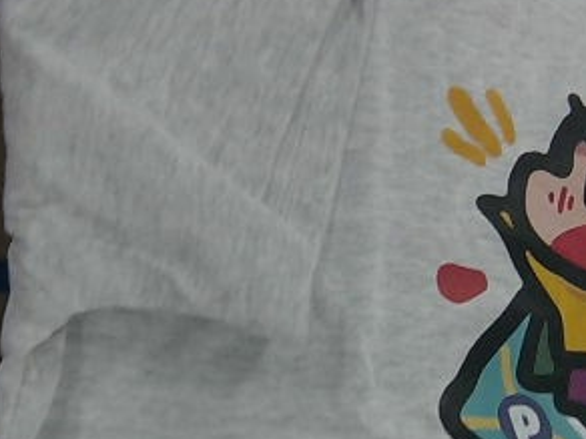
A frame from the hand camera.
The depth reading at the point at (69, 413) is 26.6 centimetres.
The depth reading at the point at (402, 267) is 33.3 centimetres.
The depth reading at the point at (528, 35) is 39.0 centimetres.
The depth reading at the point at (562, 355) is 35.8 centimetres.
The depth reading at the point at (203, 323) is 29.1 centimetres.
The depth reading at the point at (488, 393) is 33.7 centimetres.
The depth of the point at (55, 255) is 27.1 centimetres.
